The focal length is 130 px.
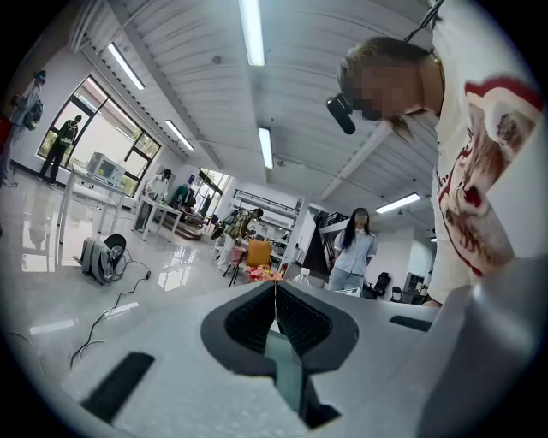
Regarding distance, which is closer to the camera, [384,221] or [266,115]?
[266,115]

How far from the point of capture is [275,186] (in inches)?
173.72

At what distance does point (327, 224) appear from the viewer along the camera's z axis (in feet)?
18.05

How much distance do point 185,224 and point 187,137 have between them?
10.412 feet

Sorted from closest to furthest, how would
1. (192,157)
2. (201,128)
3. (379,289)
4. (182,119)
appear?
1. (182,119)
2. (201,128)
3. (379,289)
4. (192,157)

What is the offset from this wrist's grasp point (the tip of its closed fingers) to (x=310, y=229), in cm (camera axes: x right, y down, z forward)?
(159.6, 45.0, 552.7)

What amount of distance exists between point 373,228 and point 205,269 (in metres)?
5.95

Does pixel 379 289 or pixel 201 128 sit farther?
pixel 379 289

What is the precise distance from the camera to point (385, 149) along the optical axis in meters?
1.64

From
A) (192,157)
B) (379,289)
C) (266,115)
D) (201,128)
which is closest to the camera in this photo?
(266,115)

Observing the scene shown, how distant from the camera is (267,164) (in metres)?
2.96

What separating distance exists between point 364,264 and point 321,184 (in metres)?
2.84

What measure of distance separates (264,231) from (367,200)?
10.687ft

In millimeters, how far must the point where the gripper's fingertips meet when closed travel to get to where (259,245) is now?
2060

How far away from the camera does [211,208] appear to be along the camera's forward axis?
5.12m

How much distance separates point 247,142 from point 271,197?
7.927 feet

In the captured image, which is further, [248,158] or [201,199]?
[201,199]

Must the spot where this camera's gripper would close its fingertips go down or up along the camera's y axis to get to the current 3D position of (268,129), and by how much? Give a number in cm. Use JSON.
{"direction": "up", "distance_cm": 152.7}

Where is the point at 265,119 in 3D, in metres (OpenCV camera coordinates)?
(-0.162, -1.865, 2.069)

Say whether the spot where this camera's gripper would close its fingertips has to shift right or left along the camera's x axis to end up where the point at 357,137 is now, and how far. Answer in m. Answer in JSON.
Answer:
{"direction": "right", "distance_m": 1.373}

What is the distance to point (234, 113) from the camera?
82.25 inches

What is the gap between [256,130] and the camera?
2201mm

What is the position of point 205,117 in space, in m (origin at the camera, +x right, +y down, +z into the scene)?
(-1.614, -2.354, 2.334)

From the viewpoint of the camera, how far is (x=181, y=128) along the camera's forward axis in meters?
2.86

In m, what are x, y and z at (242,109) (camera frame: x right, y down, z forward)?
(-0.596, -2.048, 1.968)

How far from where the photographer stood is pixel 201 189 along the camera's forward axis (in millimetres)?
4920

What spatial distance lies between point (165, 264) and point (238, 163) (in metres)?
3.65
